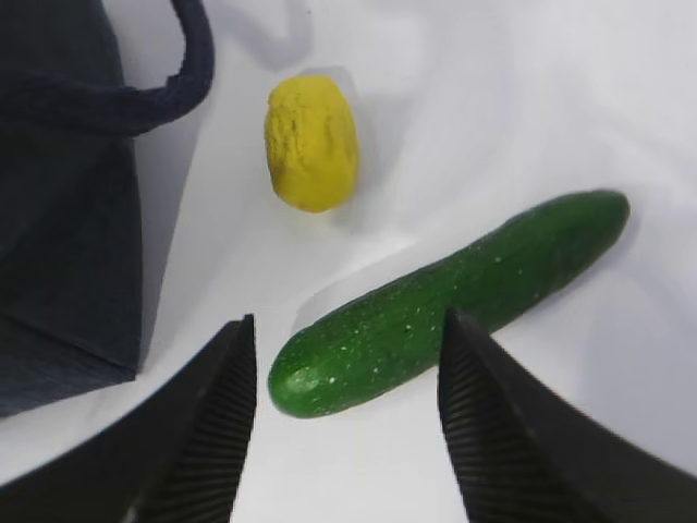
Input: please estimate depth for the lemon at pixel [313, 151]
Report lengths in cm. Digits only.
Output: 24.1
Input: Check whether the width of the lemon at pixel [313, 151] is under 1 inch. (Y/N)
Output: N
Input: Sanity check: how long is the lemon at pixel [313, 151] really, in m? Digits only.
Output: 0.066
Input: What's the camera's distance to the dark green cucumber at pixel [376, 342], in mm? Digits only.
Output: 210
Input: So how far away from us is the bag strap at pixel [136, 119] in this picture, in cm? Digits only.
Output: 15.9
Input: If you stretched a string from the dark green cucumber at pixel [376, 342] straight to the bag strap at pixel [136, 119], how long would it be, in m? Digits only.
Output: 0.117
